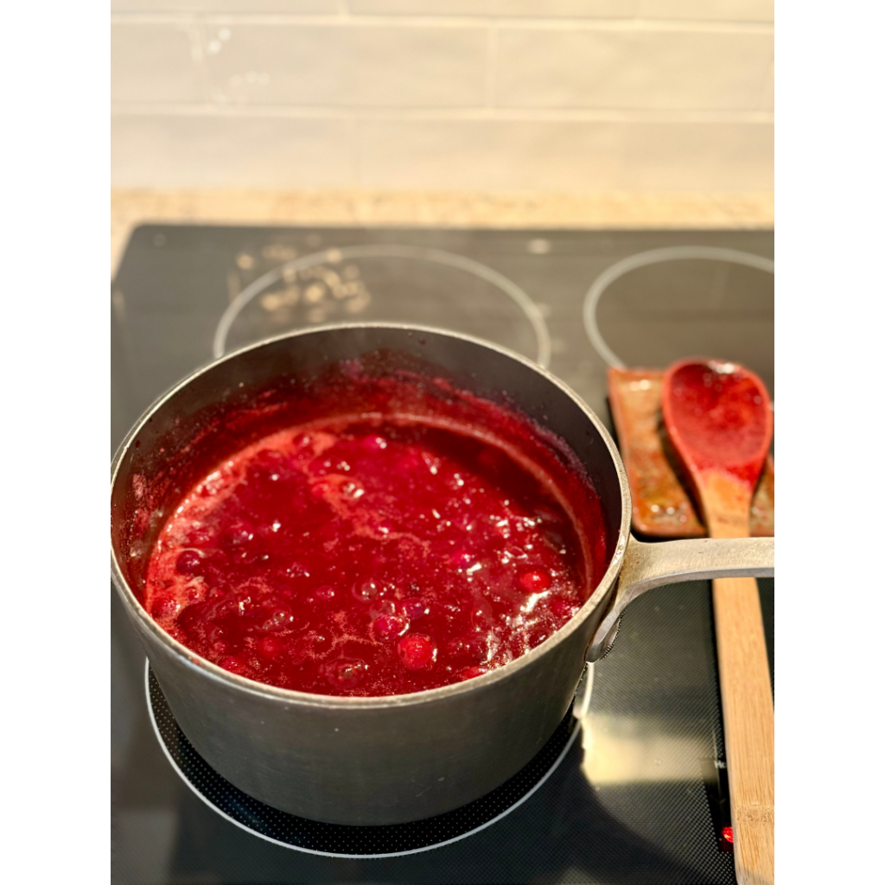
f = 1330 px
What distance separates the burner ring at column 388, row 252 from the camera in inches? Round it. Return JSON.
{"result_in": 31}

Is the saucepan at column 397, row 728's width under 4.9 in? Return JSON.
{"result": false}

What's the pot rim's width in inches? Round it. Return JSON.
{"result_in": 7}

